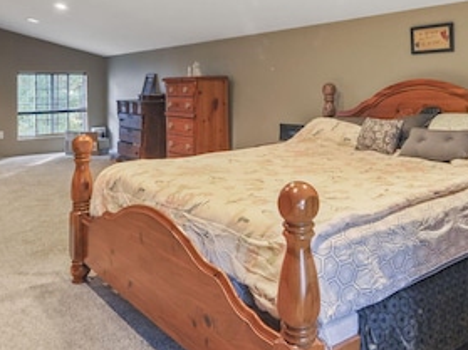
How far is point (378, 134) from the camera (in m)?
3.46
